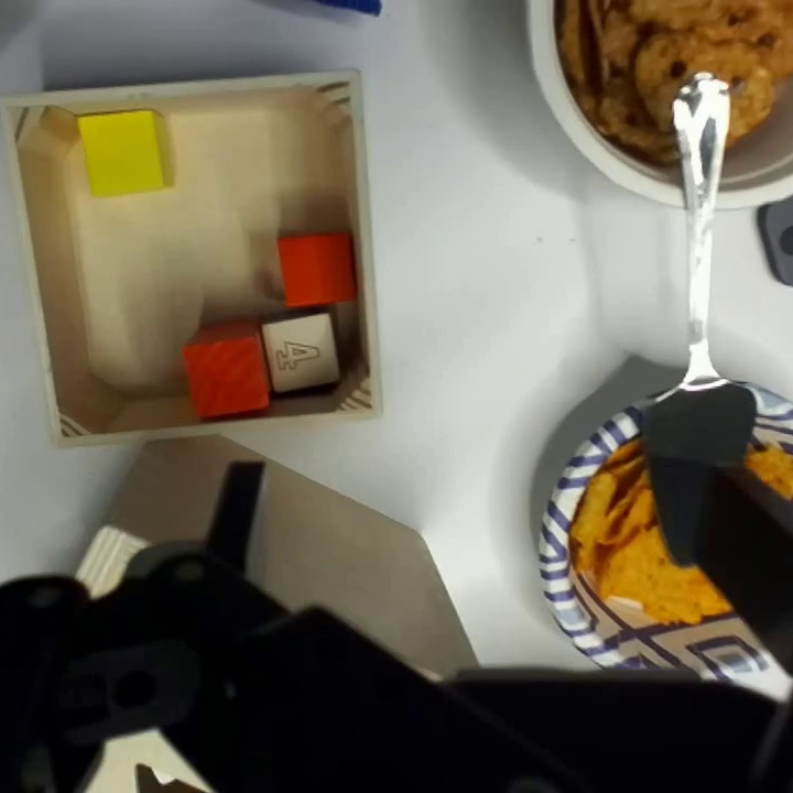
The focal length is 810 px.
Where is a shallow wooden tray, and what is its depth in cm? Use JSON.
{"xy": [187, 253], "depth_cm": 36.3}
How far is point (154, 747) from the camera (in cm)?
27.7
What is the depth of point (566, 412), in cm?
39.1
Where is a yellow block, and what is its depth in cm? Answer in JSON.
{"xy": [121, 152], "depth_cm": 32.2}
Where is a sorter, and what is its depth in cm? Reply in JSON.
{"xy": [332, 552], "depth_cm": 31.7}
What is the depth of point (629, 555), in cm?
37.9
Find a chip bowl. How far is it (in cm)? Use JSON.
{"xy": [557, 541], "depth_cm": 36.5}
